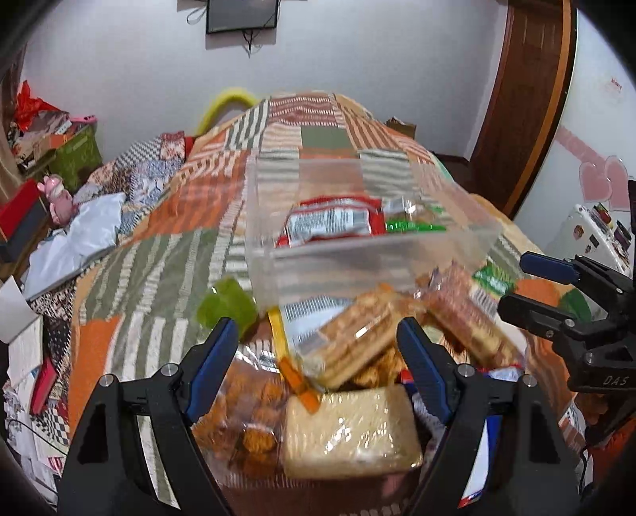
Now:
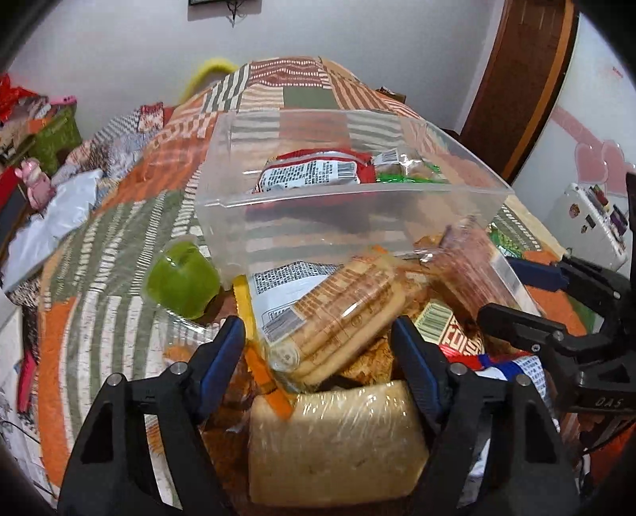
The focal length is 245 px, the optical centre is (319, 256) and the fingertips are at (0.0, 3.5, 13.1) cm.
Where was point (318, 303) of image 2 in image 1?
[338, 328]
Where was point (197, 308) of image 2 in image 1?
[238, 331]
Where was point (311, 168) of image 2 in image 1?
[331, 215]
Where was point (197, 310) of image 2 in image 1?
[238, 333]
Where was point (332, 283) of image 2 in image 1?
[347, 313]
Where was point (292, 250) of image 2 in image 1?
[316, 286]
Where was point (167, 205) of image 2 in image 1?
[203, 241]
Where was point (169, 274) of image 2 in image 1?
[215, 305]
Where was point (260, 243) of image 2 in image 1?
[289, 279]
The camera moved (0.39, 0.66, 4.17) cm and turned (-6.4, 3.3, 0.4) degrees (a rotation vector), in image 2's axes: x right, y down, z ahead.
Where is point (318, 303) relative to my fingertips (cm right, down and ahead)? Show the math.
Same point in image 1: (338, 328)
Lens distortion: small
With the camera's turn undone = (338, 328) rotated by (6.4, -3.3, -0.4) degrees = (324, 299)
Shift in x = 324 - 318 = 6 px, too small to triangulate
Estimated depth ≈ 11.4 cm
Right of the camera = (x - centre x) × depth / focal length = (318 - 319) × 11.4 / 245 = 0.0 cm
Down from the camera = (y - centre y) × depth / focal length = (303 - 256) × 11.4 / 245 = 2.2 cm
From the fingertips = (right, down, depth) - fingertips = (0.0, 2.2, 11.4) - (0.0, 3.5, 13.1) = (0.0, -1.3, -1.7) cm
Would the fingertips close on that exact spot? maybe
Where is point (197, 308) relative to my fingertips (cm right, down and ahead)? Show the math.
Same point in image 1: (238, 331)
Lens distortion: too large to triangulate
Estimated depth ≈ 14.0 cm
Right of the camera ≈ -7.7 cm
Down from the camera ≈ 3.3 cm
From the fingertips = (right, down, depth) - fingertips = (-7.7, 3.3, 14.0) - (0.0, 3.5, 13.1) = (-7.7, -0.2, 0.9) cm
Would the fingertips close on that exact spot? no
